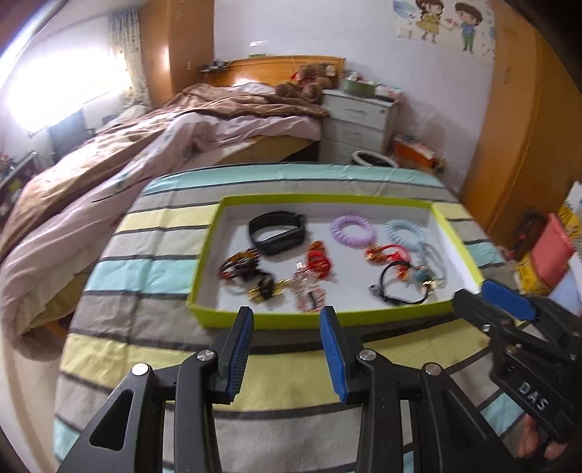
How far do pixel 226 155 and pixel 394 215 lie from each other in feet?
2.258

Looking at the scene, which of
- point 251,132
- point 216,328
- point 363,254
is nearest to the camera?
point 216,328

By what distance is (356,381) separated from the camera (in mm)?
68

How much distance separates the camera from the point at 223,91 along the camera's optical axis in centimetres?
141.5

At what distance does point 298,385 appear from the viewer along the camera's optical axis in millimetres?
143

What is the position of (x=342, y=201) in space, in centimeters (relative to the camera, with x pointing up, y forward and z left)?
(6.5, 25.9, -6.5)

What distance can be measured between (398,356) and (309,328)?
80 mm

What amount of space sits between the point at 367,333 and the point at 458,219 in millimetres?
276

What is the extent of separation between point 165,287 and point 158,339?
2.23 inches

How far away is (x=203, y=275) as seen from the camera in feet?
0.604

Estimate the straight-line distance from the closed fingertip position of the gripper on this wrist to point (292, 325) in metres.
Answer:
0.038

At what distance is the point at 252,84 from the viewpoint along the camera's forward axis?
1.418 m

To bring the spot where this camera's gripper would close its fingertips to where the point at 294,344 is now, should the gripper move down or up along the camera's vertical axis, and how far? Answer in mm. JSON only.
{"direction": "down", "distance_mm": 36}

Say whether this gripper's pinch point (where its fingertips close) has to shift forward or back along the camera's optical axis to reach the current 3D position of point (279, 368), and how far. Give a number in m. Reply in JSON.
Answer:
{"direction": "forward", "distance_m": 0.021}

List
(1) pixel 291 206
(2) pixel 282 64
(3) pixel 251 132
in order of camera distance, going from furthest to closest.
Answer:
(2) pixel 282 64 → (3) pixel 251 132 → (1) pixel 291 206

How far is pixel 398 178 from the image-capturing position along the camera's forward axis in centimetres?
36.1

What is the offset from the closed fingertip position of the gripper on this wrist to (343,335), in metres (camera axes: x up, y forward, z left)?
(0.000, -0.040, -0.024)

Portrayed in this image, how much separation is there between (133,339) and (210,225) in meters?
0.134

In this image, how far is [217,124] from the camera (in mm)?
739

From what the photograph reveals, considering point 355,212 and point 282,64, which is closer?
point 355,212

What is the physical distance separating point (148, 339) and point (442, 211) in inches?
16.84

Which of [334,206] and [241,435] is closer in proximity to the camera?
[241,435]

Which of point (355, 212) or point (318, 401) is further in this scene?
point (355, 212)

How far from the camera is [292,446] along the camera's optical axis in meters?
0.110

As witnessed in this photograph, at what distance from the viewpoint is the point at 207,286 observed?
0.189 meters

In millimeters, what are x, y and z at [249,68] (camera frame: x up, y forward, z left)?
(1665, 1461, 351)

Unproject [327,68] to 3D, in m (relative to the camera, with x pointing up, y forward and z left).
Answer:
(1.237, 1.082, -0.259)
